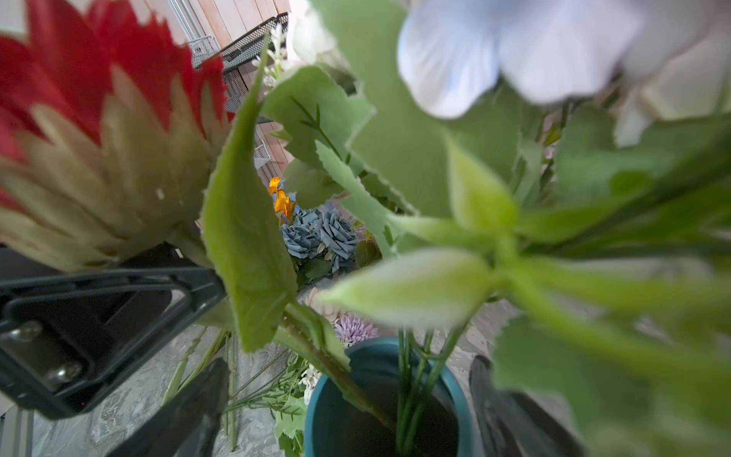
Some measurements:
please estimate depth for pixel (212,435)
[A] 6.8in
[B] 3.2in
[B] 3.2in
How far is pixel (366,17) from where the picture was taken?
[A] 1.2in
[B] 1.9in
[B] 1.9in
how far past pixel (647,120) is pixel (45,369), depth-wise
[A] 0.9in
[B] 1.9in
[A] 0.9in
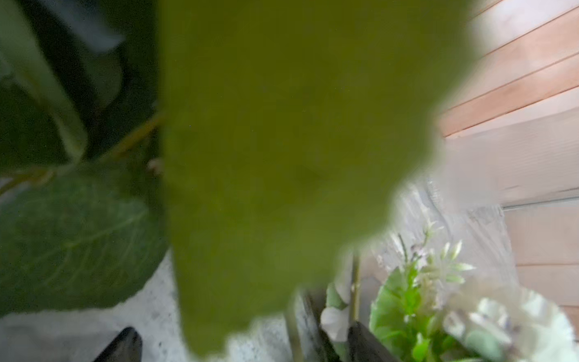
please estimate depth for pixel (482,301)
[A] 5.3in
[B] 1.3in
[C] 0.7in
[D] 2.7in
[A] 5.3in
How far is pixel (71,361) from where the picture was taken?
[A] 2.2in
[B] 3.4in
[B] 3.4in
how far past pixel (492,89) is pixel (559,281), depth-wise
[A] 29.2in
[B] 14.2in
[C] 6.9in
[C] 6.9in
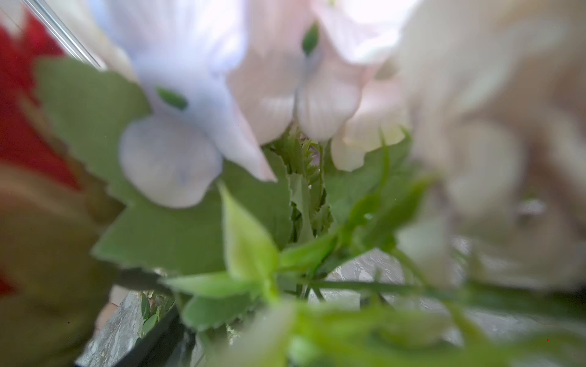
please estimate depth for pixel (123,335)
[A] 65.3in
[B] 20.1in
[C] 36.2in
[B] 20.1in
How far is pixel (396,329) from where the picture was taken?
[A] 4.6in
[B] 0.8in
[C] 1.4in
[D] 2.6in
[D] 2.6in
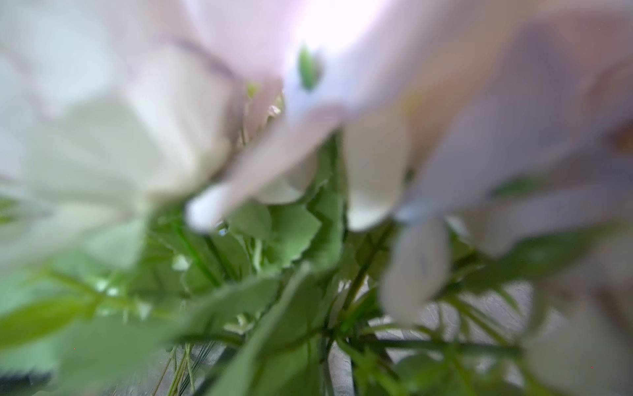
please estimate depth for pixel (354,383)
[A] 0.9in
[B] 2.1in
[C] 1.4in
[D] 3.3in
[D] 3.3in
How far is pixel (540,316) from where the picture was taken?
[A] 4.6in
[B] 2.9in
[B] 2.9in
